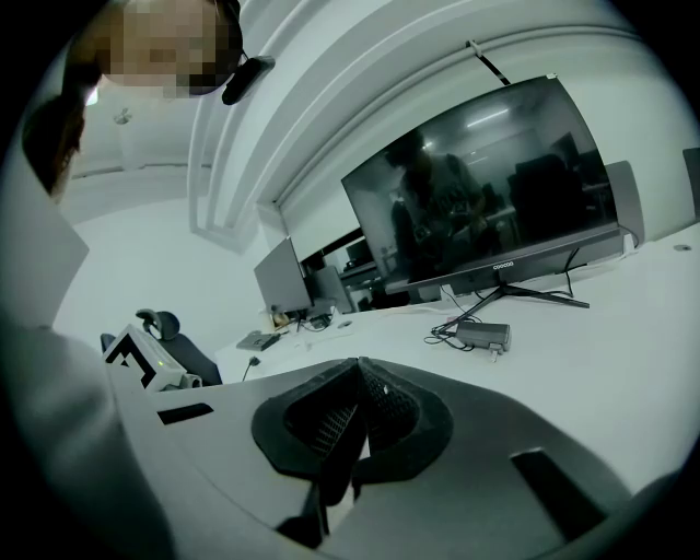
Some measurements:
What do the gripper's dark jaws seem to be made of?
They seem to be made of a black plastic or rubbery material.
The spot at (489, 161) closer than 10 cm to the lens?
no
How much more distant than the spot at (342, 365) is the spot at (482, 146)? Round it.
13 cm
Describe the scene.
A fisheye view shows an office with white desks, screens and an office chair, with a gripper's dark jaws in the foreground. A large screen with a dark, reflective display stands on the desk, with a cabled adapter in front of it. Part of a person with a blurred-out face is at the top left.
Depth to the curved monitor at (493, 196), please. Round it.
25 cm
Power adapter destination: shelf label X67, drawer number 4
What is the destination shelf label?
The shelf label is X67.
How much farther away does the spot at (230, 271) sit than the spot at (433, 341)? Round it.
126 cm
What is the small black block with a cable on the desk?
It looks like a power adapter.
